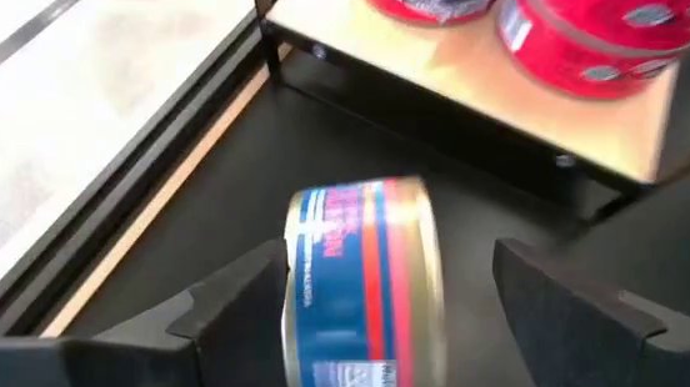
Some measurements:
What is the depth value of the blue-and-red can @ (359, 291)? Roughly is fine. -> Roughly 11 cm.
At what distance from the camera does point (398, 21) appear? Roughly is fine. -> Roughly 21 cm.
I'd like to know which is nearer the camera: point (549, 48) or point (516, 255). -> Point (516, 255).
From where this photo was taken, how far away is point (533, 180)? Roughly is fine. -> Roughly 22 cm.
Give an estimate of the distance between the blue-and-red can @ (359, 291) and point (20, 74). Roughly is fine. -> Roughly 132 cm.
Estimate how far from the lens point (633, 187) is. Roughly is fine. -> Roughly 17 cm.
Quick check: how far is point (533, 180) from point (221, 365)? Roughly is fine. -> Roughly 20 cm.
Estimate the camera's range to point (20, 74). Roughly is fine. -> Roughly 107 cm.
